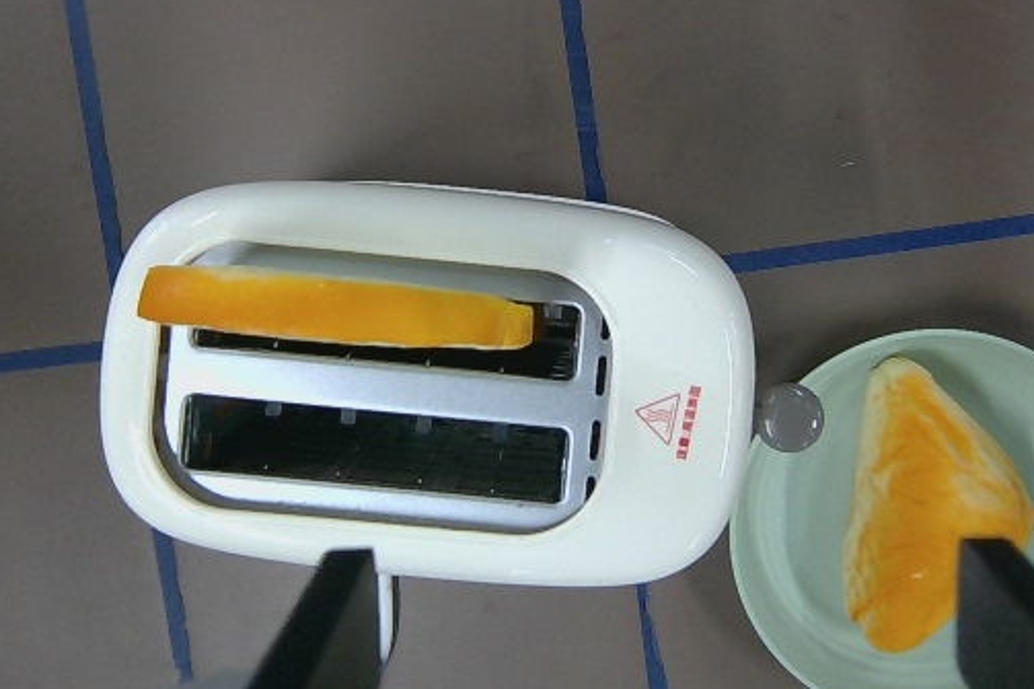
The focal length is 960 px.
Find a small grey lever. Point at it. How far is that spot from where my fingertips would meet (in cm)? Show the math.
Where the fingertips would meet: pixel (660, 562), depth ≈ 16.0 cm
Small grey lever: pixel (786, 418), depth ≈ 33.6 cm
Ahead = object depth - fingertip depth = 33.6 - 16.0 = 17.6 cm
Right of the fingertips ≈ 5.7 cm
Down from the fingertips ≈ 1.3 cm
Total distance = √(ahead² + right² + down²) = √(17.6² + 5.7² + 1.3²) = 18.5 cm
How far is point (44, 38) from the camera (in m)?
0.476
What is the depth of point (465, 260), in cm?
31.8
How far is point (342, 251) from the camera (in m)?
0.323
